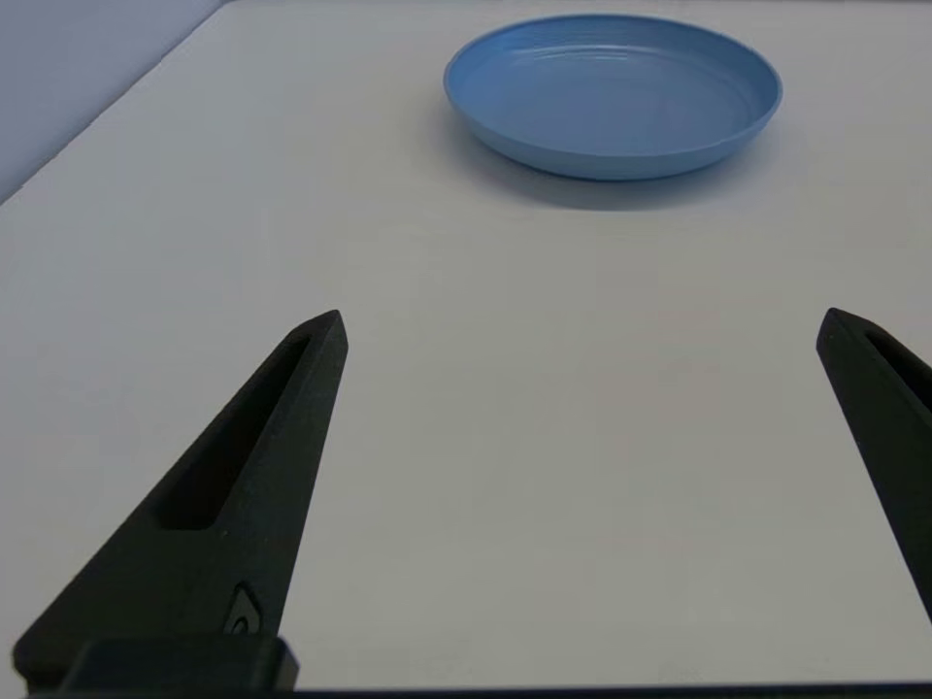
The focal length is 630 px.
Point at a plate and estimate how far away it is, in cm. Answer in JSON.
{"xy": [605, 95], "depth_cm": 40.8}
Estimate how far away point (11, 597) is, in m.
0.185
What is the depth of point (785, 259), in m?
0.299
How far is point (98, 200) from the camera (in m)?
0.344
